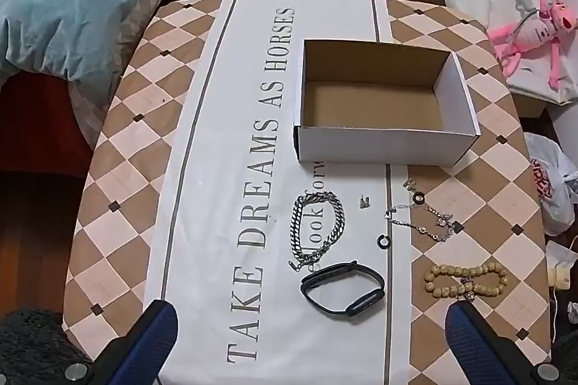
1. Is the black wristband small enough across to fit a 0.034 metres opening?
no
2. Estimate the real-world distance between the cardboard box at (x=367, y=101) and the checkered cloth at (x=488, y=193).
roughly 0.182 metres
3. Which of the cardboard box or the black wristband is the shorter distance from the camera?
the black wristband
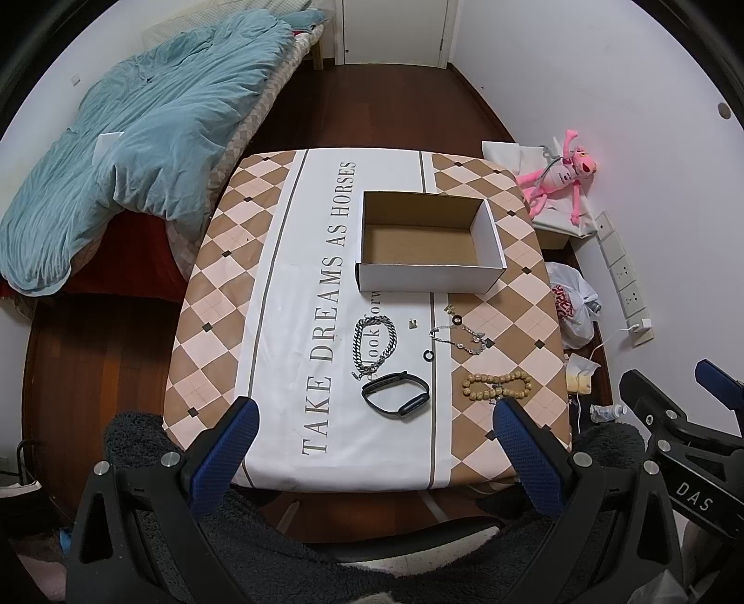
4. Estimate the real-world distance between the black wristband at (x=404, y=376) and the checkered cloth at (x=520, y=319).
roughly 0.189 metres
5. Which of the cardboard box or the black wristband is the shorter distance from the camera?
the black wristband
